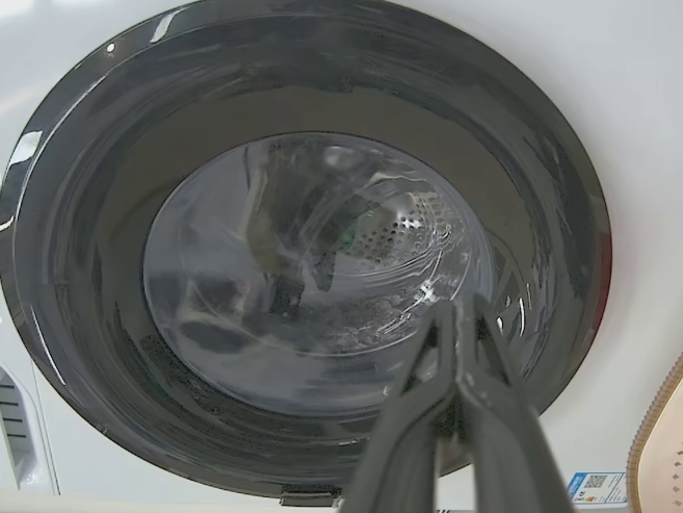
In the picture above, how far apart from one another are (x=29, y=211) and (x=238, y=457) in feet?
0.974

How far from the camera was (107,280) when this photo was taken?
0.485m

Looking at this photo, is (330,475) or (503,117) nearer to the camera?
(503,117)

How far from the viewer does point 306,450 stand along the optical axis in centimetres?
56.6

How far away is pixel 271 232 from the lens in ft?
1.619

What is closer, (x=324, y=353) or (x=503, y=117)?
(x=503, y=117)

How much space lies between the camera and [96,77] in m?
0.406

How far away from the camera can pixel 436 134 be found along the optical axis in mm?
388

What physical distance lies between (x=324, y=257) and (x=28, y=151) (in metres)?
0.241

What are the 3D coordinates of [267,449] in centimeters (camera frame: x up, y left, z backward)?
(-20.3, 7.6, -56.2)

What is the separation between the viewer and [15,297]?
49.0cm

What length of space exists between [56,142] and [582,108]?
15.69 inches

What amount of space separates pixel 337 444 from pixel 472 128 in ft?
1.217

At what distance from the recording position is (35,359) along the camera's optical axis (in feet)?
1.722

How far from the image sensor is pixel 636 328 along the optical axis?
475 mm

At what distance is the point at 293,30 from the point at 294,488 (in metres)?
0.450

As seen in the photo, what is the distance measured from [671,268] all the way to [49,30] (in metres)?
0.553

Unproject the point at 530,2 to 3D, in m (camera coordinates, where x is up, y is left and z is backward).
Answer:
(0.181, -0.133, -0.346)

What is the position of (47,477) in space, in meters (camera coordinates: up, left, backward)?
(-0.254, 0.333, -0.654)

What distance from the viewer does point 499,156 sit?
0.389 m

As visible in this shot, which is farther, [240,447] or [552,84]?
[240,447]
